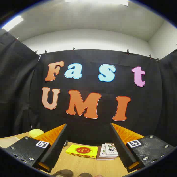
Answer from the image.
Given point 96,72 and the yellow book at 82,150, the farther one from the lens is point 96,72.
Given point 71,75 and point 55,129, the farther one from the lens is point 71,75.
Given point 72,51 and point 90,43, the farther one from the lens is point 90,43.
From point 93,82 to the yellow book at 82,150 it is 0.797 metres.
From where the picture was taken, point 93,82 is about 0.880 metres away.
The depth of point 69,138 is 0.767 metres.
The direct distance between point 69,138 and point 72,51 works out to 1.348 metres.
